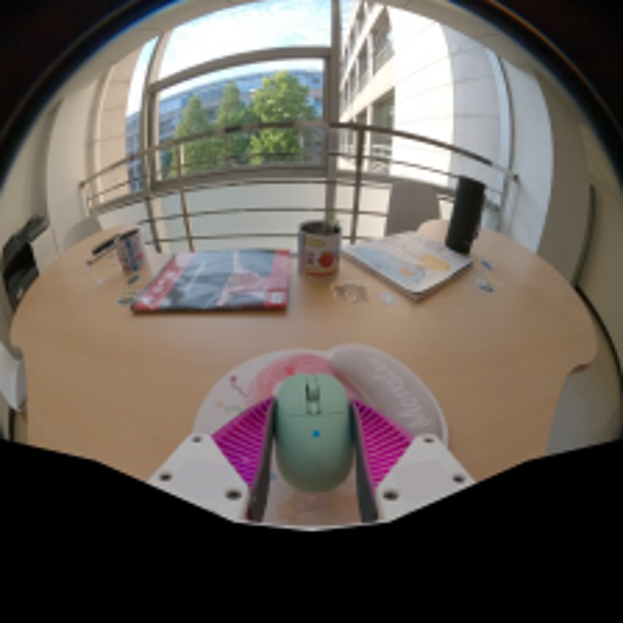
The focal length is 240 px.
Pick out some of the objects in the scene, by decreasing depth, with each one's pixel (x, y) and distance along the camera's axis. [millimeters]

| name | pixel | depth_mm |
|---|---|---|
| gray chair | [413, 204] | 1179 |
| black cylindrical speaker | [465, 221] | 508 |
| white book | [418, 265] | 461 |
| pen cup | [129, 246] | 411 |
| red and black magazine | [240, 279] | 407 |
| tin can planter | [318, 243] | 377 |

